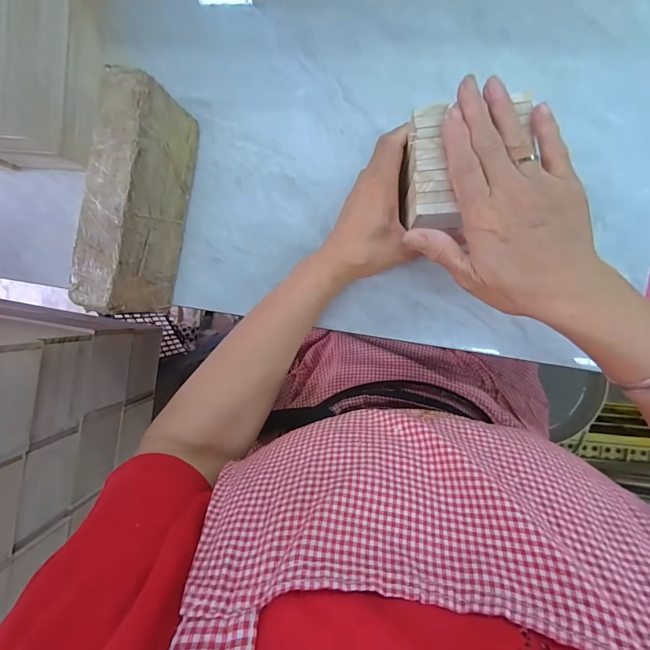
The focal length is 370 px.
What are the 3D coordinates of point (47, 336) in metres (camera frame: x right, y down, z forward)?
(-0.326, 0.013, 0.433)

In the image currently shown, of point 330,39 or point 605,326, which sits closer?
point 605,326

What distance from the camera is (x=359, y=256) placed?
0.334m

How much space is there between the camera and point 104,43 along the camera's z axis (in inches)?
16.04

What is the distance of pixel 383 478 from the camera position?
0.673 feet

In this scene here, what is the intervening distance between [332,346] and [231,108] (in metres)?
0.299

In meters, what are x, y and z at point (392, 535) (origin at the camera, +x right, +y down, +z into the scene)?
(0.034, 0.105, 0.184)

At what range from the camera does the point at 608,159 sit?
1.232 ft

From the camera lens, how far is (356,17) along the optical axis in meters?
0.386

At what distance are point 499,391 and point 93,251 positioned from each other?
47.0 cm

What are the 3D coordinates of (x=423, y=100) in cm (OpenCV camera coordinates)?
(10.3, -23.5, 38.7)

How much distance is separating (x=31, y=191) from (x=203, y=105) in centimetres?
22.9

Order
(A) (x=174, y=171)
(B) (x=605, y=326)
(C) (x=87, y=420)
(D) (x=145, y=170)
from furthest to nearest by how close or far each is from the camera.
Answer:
1. (C) (x=87, y=420)
2. (A) (x=174, y=171)
3. (D) (x=145, y=170)
4. (B) (x=605, y=326)

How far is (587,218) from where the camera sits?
0.256 metres

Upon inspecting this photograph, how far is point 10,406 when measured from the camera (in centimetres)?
37.6

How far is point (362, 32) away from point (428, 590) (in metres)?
0.479

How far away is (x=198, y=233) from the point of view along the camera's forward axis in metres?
0.417

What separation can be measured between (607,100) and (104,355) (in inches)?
26.65

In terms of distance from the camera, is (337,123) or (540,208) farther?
(337,123)

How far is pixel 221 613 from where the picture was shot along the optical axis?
0.155 m

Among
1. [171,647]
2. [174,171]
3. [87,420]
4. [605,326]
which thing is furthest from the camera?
[87,420]

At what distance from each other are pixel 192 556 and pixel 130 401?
1.629 ft

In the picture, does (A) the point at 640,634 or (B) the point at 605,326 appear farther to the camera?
(B) the point at 605,326
